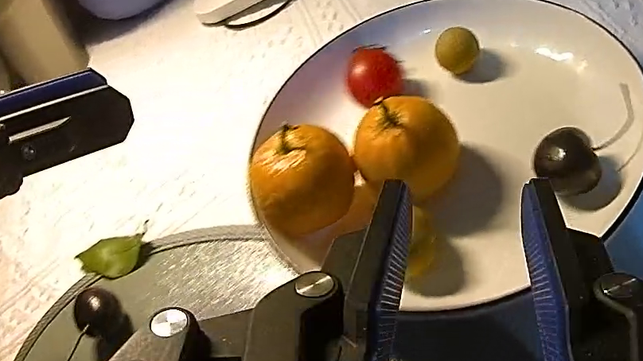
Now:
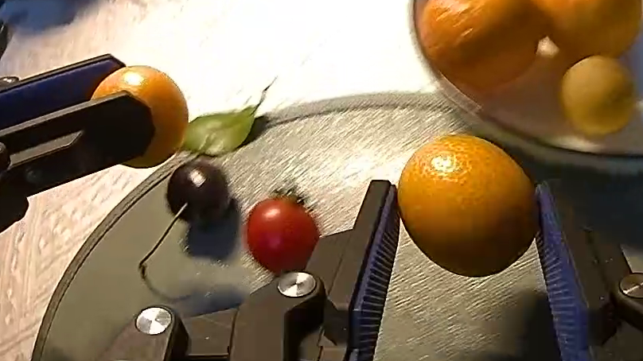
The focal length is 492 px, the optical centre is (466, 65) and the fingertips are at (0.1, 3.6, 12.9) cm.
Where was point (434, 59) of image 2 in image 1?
[259, 210]
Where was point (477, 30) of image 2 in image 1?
[284, 192]
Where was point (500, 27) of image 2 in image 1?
[303, 189]
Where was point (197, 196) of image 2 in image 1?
[96, 318]
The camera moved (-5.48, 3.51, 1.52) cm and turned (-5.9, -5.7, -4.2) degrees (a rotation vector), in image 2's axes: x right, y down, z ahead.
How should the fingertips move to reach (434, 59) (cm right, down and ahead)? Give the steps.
Match in image 1: (259, 210)
Lens distortion: too large to triangulate
Depth ~ 17.1 cm
Right of the camera = (x - centre x) * depth / focal length = (434 - 466) * 17.1 / 492 = -1.1 cm
Down from the camera = (y - centre y) * depth / focal length = (59 - 65) * 17.1 / 492 = -0.2 cm
From the fingertips = (right, down, depth) - fingertips = (-1.1, -0.2, 17.1) - (0.1, 3.6, 12.9) = (-1.2, -3.8, 4.2) cm
Between the fingers? no
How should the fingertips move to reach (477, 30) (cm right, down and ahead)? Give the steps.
Match in image 1: (284, 192)
Lens distortion: too large to triangulate
Depth ~ 16.1 cm
Right of the camera = (x - centre x) * depth / focal length = (477 - 466) * 16.1 / 492 = 0.4 cm
Down from the camera = (y - centre y) * depth / focal length = (30 - 65) * 16.1 / 492 = -1.1 cm
From the fingertips = (right, down, depth) - fingertips = (0.4, -1.1, 16.1) - (0.1, 3.6, 12.9) = (0.3, -4.7, 3.2) cm
Between the fingers? no
